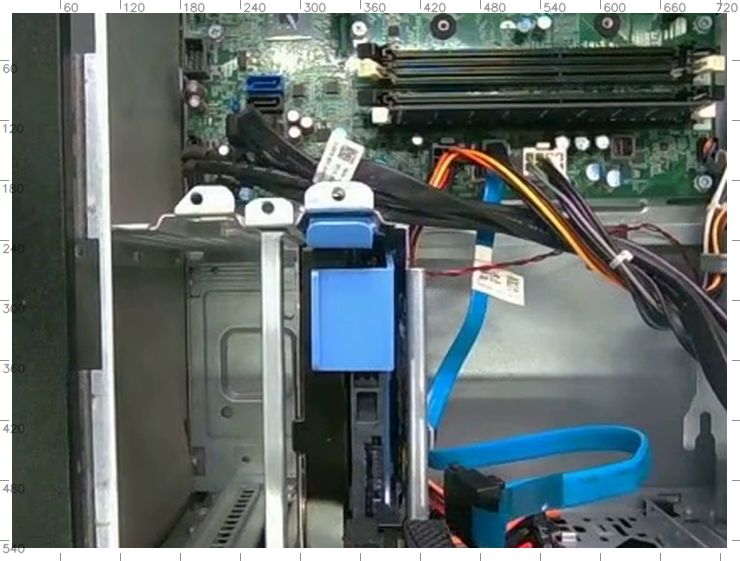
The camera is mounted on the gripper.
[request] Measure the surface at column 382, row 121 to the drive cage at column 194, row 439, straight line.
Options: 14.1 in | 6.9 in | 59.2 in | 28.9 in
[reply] 6.9 in
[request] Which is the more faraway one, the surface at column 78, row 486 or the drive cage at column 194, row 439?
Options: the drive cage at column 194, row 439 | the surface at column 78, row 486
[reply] the drive cage at column 194, row 439
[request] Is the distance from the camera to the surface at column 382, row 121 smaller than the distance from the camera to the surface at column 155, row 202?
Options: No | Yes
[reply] No
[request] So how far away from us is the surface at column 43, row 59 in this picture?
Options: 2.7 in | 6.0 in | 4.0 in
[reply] 6.0 in
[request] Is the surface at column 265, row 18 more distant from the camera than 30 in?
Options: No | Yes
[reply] No
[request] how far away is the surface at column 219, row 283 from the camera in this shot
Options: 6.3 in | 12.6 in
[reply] 12.6 in
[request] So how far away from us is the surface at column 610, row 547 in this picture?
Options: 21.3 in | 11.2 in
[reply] 11.2 in
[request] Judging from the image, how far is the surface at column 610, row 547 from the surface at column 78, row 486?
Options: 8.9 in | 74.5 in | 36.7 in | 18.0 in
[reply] 8.9 in
